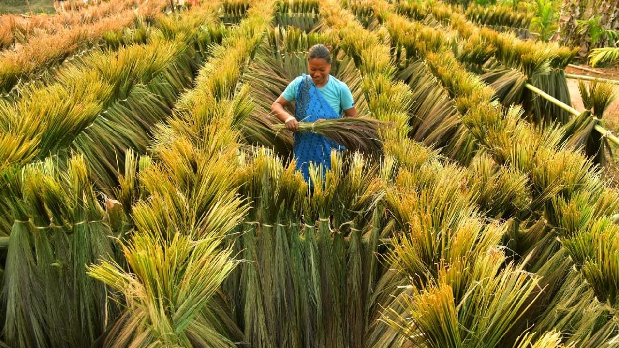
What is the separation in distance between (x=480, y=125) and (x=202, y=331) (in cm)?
182

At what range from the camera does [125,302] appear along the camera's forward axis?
1356 millimetres

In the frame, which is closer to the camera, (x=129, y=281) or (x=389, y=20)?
(x=129, y=281)

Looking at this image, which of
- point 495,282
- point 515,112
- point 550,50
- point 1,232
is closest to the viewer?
point 495,282

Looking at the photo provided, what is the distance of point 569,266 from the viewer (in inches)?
53.8

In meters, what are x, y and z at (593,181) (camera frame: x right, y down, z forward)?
(1.09, 0.03, 1.70)

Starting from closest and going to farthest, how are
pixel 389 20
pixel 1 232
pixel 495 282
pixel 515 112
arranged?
pixel 495 282 → pixel 1 232 → pixel 515 112 → pixel 389 20

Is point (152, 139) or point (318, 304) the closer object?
point (318, 304)

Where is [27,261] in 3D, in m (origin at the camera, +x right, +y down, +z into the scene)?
(-0.80, 0.25, 1.26)

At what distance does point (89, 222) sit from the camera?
1334 millimetres

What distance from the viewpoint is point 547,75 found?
12.2 ft

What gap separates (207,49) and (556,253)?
12.9 ft

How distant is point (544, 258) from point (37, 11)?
1630 centimetres

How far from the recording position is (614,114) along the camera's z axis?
5215 millimetres

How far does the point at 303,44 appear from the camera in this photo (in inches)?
171

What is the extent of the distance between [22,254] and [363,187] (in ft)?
3.52

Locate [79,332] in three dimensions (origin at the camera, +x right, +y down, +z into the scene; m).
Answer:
(-0.70, 0.48, 1.34)

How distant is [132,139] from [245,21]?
2726 millimetres

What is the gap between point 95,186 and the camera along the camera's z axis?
2113 millimetres

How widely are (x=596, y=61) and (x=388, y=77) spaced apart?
411 cm

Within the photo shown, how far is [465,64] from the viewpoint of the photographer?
153 inches

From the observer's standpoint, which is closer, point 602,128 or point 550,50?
point 602,128

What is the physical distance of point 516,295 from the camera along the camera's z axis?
1.00 meters
